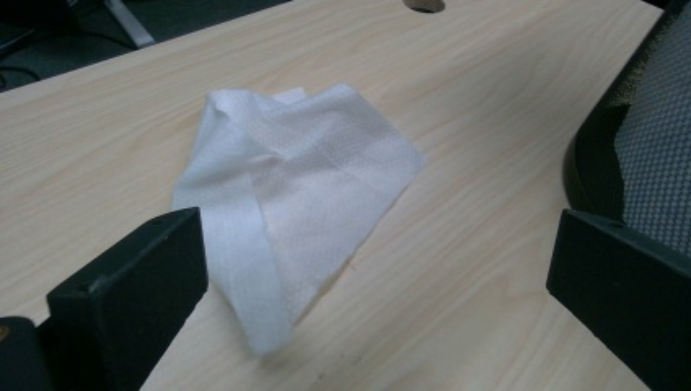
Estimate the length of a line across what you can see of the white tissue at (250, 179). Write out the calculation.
Real size ≈ 12.7 cm
Edge pixels: (196, 138), (349, 255)
Apparent size = √((349 - 196)² + (255 - 138)²) = 193 px
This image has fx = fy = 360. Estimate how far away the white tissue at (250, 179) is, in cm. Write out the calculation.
Depth = focal length × real size / apparent size = 360 × 12.7 / 193 = 23.7 cm
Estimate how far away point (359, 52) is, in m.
0.34
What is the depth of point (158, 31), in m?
1.45
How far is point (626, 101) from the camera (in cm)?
23.5
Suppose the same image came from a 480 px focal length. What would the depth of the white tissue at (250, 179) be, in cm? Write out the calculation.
Depth = focal length × real size / apparent size = 480 × 12.7 / 193 = 31.6 cm
